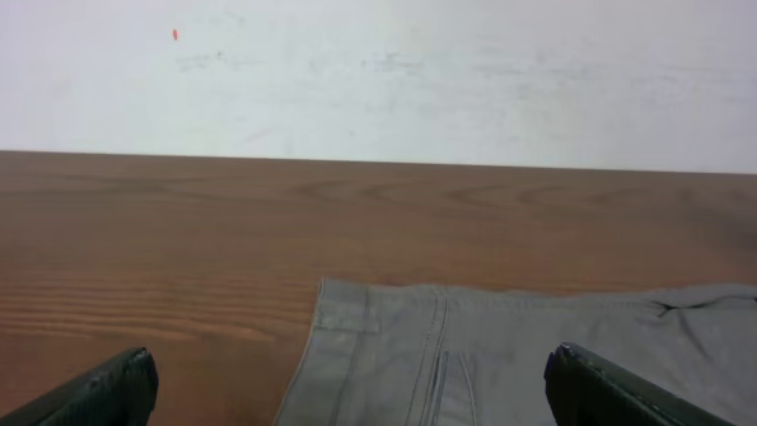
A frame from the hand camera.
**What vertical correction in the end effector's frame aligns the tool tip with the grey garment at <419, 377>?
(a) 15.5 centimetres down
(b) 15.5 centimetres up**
a

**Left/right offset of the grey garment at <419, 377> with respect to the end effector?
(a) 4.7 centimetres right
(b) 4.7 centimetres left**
a

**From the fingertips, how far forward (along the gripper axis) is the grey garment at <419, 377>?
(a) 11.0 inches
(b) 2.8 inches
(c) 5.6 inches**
c

